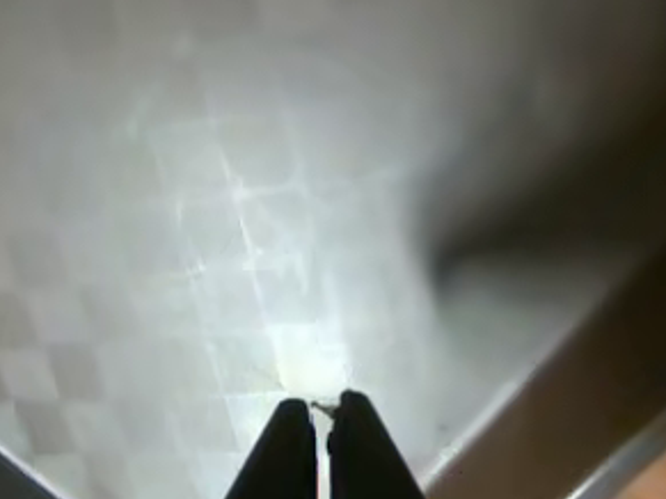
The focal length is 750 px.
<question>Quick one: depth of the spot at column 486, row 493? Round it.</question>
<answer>5 in</answer>
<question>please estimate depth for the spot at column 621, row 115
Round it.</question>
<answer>4 in</answer>
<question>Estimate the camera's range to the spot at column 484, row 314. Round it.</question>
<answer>5 in</answer>
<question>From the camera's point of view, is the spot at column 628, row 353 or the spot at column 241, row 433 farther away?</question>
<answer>the spot at column 241, row 433</answer>
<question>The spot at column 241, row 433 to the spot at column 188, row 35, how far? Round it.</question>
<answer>3 in</answer>
